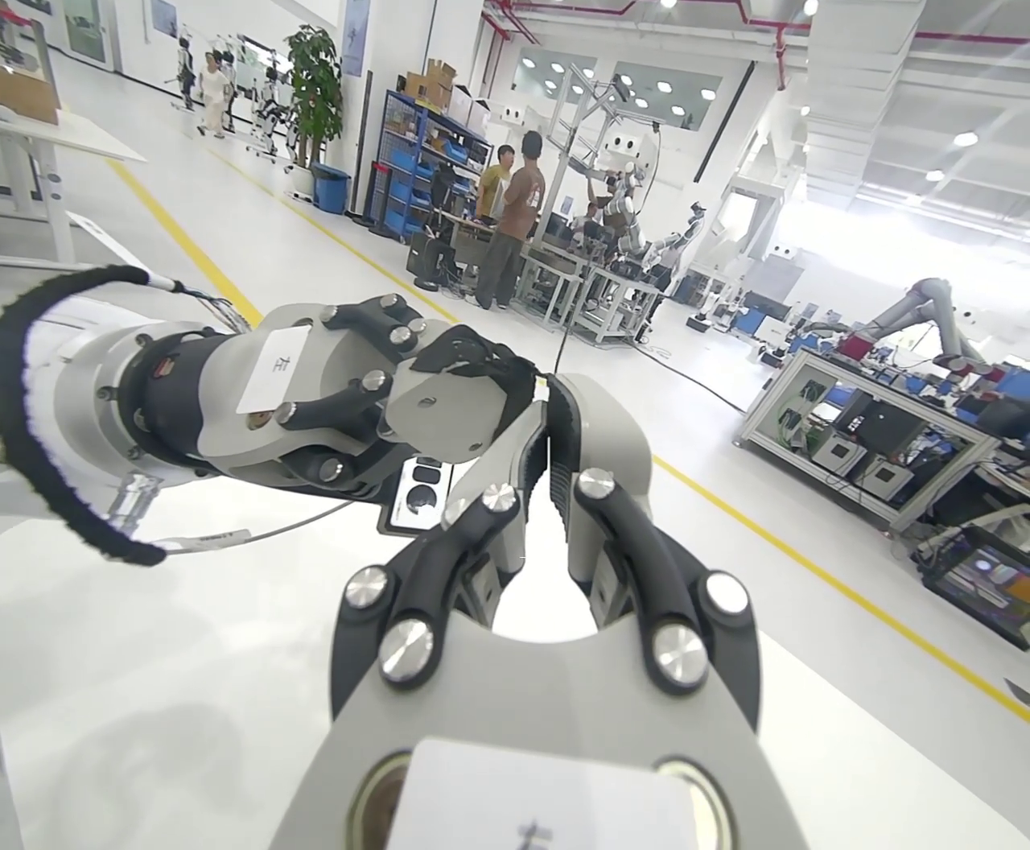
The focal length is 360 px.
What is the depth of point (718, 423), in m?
3.440
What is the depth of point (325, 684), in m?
0.313
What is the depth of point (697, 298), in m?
6.450
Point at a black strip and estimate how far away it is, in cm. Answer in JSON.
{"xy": [749, 72], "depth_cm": 501.4}
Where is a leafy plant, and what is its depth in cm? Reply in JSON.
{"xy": [312, 51], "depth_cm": 407.3}
